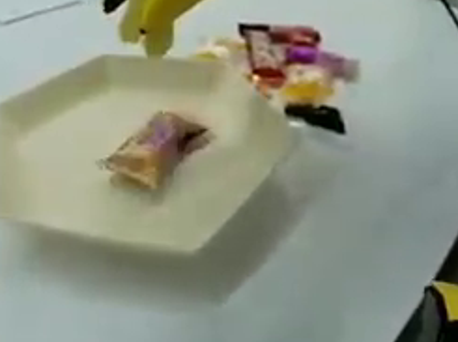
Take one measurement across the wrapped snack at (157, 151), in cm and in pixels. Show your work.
Real size ≈ 3.6 cm
Edge pixels: (139, 130), (174, 169)
Size in the image = sqrt((174 - 139)^2 + (169 - 130)^2) = 52 px
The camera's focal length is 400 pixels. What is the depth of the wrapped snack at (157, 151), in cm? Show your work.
Depth = focal length * real size / size in the image = 400 * 3.6 / 52 = 27.7 cm
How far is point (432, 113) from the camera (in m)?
0.346
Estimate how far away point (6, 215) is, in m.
0.200
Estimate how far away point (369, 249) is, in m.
0.219
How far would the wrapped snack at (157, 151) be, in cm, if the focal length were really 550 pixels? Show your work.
Depth = focal length * real size / size in the image = 550 * 3.6 / 52 = 38.1 cm
